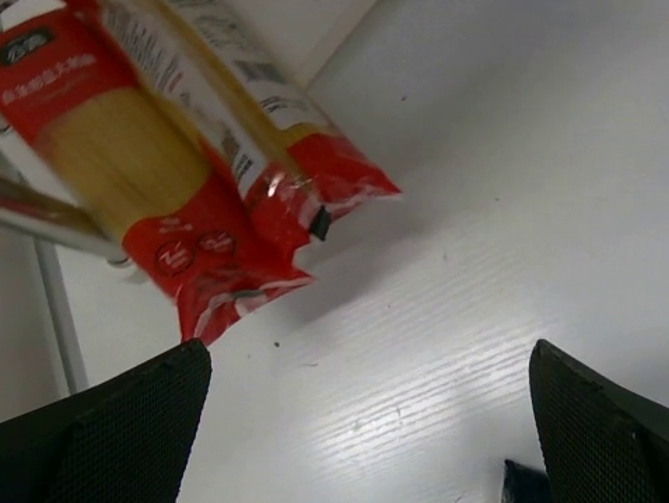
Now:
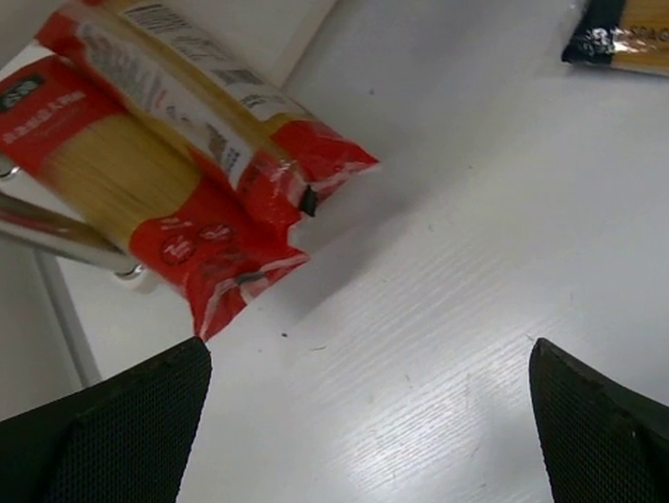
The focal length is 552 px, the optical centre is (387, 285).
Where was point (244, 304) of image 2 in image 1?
[238, 317]
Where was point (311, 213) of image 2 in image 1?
[322, 237]
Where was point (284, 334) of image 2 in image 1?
[277, 343]
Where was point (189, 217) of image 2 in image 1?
[191, 220]
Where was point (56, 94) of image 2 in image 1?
[65, 54]
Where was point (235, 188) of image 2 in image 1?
[244, 197]
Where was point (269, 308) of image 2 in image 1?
[264, 317]
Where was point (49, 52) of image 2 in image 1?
[63, 4]
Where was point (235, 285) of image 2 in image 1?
[231, 299]
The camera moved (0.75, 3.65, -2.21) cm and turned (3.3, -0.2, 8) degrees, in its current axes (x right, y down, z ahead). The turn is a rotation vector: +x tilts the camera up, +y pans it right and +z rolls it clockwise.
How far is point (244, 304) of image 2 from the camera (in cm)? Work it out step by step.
Match in image 1: (238, 317)
Lens distortion: small
Without the rotation = (238, 317) rotated by (-3.3, 0.2, -8) degrees = (247, 369)
Disparity in y = 369 - 304 = 65 px
Pixels from centre = 369 - 285 = 84 px
Depth = (focal length * move down - pixels from centre * move ahead) / disparity = (552 * 3.65 - 84 * (-2.21)) / 65 = (2014.8 - (-185.64)) / 65 = 2200.44 / 65 = 33.9 cm
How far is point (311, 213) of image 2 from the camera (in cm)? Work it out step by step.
Match in image 1: (322, 237)
Lens distortion: small
Without the rotation = (322, 237) rotated by (-3.3, 0.2, -8) degrees = (320, 278)
Disparity in y = 278 - 213 = 65 px
Pixels from centre = 278 - 285 = -7 px
Depth = (focal length * move down - pixels from centre * move ahead) / disparity = (552 * 3.65 - (-7) * (-2.21)) / 65 = (2014.8 - 15.47) / 65 = 1999.33 / 65 = 30.8 cm
